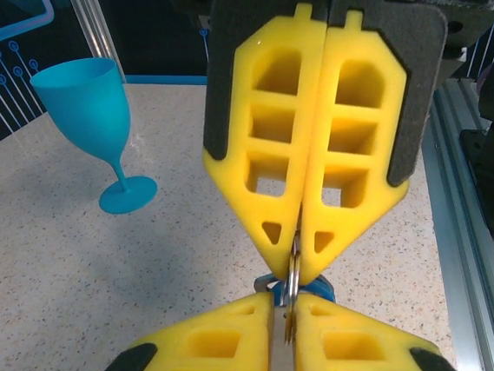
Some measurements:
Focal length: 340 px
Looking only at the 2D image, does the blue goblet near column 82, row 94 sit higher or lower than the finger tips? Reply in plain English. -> The blue goblet near column 82, row 94 is higher in the 2D image.
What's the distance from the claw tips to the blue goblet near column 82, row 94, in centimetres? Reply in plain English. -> Measured from the fingertips, the blue goblet near column 82, row 94 is 31.7 cm away.
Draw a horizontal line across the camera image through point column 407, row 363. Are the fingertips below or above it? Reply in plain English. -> In the camera image, the fingertips are above point column 407, row 363.
